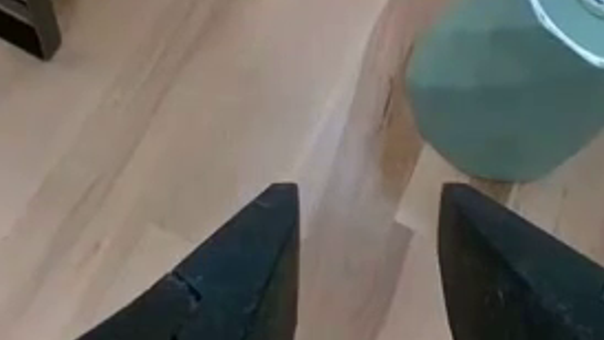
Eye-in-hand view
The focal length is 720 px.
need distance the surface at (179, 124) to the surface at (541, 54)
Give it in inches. Roughly 6 in.
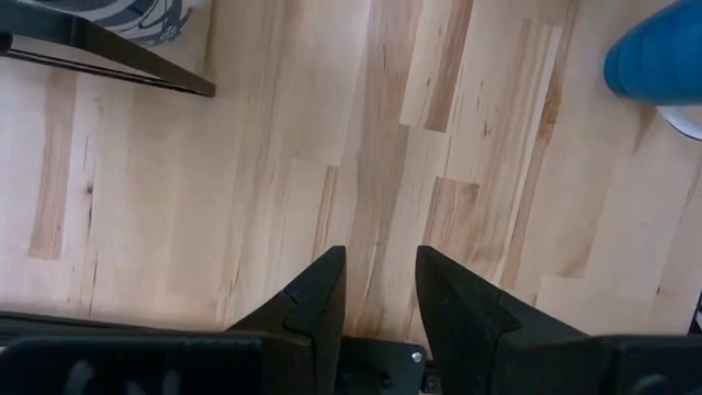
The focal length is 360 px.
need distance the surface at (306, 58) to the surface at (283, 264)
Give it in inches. Roughly 7 in.
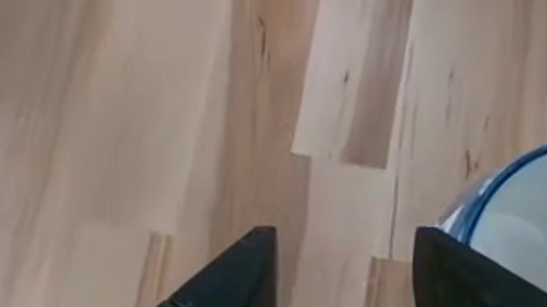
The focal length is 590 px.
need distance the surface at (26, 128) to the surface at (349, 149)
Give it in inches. Roughly 6 in.
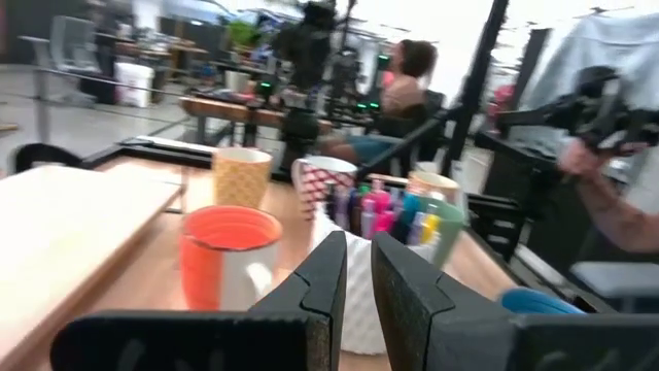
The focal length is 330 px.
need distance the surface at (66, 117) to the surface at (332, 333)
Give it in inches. Roughly 171 in.
